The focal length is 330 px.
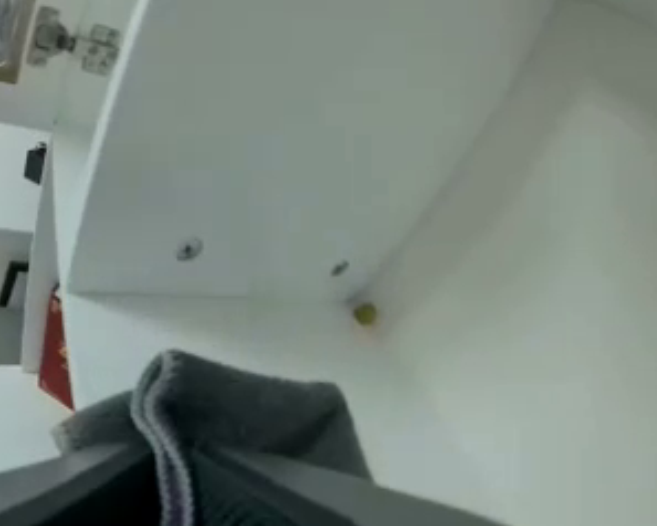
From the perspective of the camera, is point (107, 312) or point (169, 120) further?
point (107, 312)

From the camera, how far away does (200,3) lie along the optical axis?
87mm

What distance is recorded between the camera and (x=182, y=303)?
6.76 inches

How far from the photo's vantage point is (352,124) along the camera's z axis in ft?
0.551

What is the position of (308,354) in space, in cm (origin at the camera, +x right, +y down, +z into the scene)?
(-1.1, 6.0, 22.1)

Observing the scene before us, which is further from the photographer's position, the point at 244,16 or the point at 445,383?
the point at 445,383

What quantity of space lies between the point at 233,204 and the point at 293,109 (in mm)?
51

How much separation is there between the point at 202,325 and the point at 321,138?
11.6cm

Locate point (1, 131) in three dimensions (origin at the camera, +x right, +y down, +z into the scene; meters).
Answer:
(-1.268, -0.596, 0.871)

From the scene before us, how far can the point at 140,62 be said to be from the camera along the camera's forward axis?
0.087m

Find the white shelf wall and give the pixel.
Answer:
(618, 264)

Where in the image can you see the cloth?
(231,405)

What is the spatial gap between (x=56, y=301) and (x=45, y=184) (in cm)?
18.1

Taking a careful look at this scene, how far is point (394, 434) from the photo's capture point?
0.219 m

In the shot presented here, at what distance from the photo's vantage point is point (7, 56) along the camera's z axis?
193mm

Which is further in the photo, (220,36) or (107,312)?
(107,312)

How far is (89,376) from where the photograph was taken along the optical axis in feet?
0.351

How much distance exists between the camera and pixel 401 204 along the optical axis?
24.7 centimetres

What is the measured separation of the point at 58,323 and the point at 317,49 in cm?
50.9
